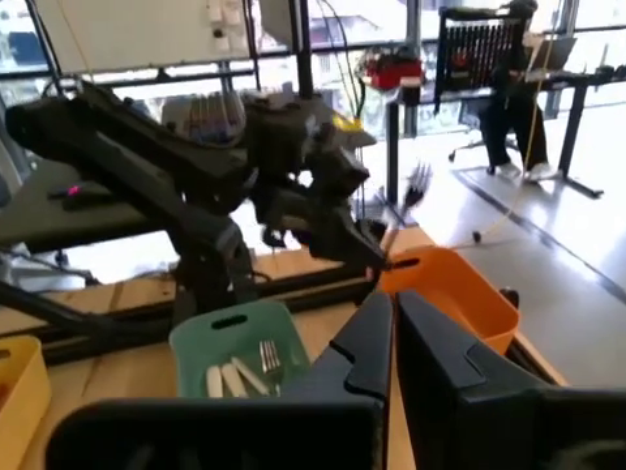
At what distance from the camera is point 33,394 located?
0.508m

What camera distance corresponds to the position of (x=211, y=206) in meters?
0.520

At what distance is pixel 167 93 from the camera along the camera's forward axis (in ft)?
9.813

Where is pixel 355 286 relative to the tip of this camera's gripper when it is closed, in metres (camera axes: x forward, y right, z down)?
(0.573, 0.049, 0.065)

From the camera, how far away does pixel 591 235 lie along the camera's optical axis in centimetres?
229.8

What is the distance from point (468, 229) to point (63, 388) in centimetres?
230.0

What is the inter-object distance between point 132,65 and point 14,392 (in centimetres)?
274.6

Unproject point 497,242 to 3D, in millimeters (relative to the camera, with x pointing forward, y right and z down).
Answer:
(2337, 1058, 41)

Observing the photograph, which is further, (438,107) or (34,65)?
(34,65)

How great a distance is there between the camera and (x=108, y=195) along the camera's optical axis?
90.0 cm

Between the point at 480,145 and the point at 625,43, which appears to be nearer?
the point at 480,145

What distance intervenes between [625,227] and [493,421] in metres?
2.924

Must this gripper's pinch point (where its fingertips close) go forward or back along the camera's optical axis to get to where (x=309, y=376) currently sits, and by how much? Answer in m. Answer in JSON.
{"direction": "back", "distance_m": 0.045}

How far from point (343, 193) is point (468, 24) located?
188.1 centimetres

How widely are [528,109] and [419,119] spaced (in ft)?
3.845

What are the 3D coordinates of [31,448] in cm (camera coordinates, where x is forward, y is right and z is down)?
(49.6, -31.1, 23.7)

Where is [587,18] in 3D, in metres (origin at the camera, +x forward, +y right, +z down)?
(3.624, 2.508, -1.978)

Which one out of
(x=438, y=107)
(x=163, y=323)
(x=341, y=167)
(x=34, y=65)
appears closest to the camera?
(x=341, y=167)

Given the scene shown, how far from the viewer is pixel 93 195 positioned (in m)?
0.896

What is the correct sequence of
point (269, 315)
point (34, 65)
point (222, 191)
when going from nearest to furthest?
1. point (222, 191)
2. point (269, 315)
3. point (34, 65)

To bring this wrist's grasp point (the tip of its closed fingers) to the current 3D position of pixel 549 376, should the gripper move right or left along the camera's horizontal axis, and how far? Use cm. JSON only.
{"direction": "right", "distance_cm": 26.5}

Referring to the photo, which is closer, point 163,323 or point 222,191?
point 222,191

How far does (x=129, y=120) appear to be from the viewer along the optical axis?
1.702ft

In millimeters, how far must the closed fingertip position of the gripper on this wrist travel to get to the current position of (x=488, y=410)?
59

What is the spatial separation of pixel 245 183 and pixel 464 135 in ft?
11.522

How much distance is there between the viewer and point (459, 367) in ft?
0.208

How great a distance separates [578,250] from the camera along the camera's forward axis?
218.5 cm
